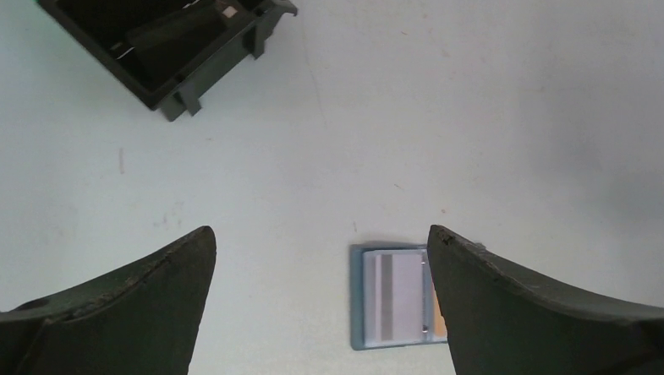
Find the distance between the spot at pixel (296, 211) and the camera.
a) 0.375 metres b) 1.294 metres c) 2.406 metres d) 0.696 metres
a)
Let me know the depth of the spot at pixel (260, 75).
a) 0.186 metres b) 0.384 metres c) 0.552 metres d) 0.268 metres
b)
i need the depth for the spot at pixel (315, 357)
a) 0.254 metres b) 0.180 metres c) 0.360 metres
c)
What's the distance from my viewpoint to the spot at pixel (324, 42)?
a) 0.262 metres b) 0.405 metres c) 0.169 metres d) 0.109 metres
b)
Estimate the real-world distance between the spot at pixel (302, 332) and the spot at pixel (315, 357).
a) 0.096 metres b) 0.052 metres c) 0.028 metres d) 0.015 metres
c)
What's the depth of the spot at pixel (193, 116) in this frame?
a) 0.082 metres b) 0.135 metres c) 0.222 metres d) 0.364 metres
d)
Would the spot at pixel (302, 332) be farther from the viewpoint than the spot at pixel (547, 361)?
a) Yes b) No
a)
